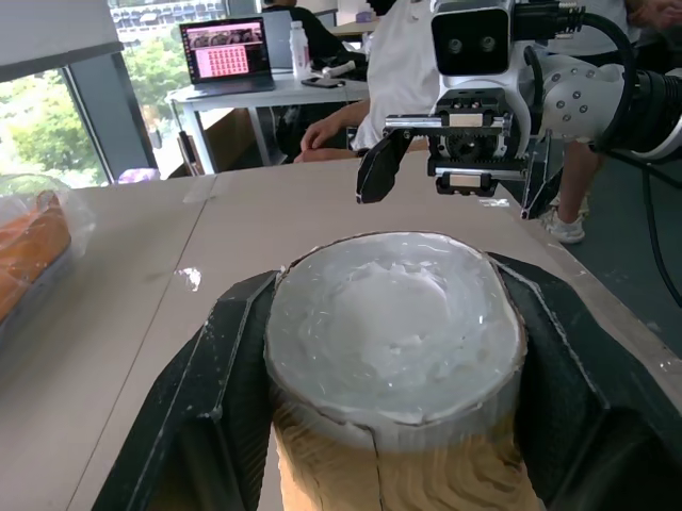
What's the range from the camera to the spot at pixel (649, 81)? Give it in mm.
approx. 272 millimetres
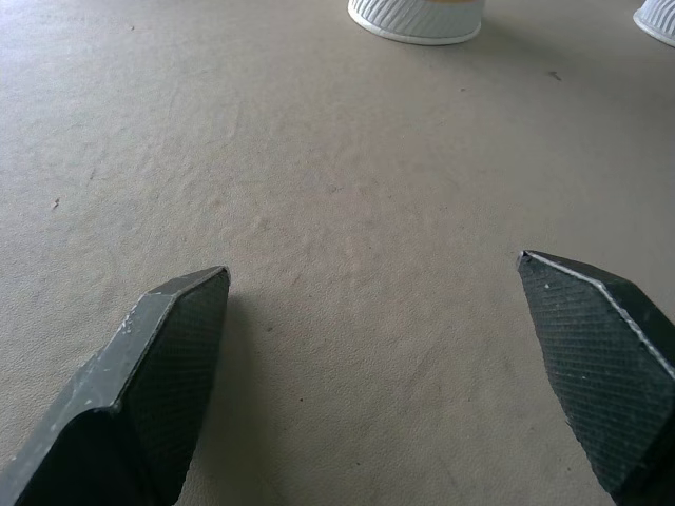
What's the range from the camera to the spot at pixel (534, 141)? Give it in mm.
approx. 155 millimetres
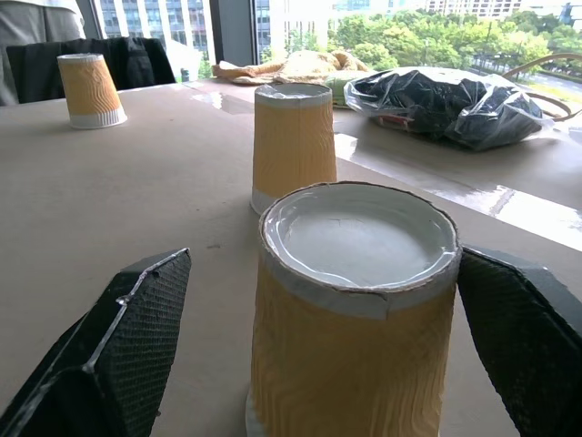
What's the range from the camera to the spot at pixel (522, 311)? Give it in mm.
approx. 69 millimetres
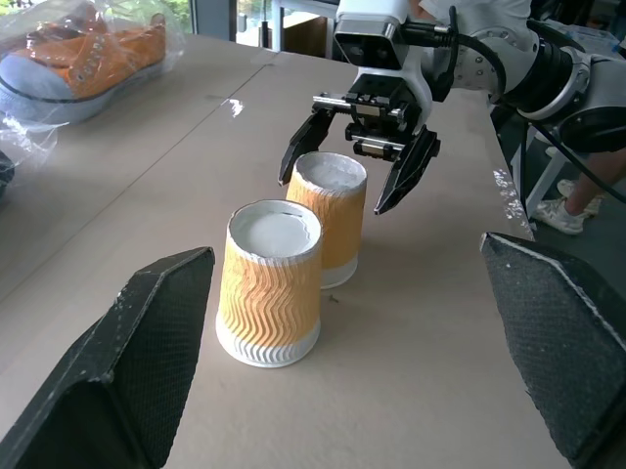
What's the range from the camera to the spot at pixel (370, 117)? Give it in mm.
approx. 285 millimetres
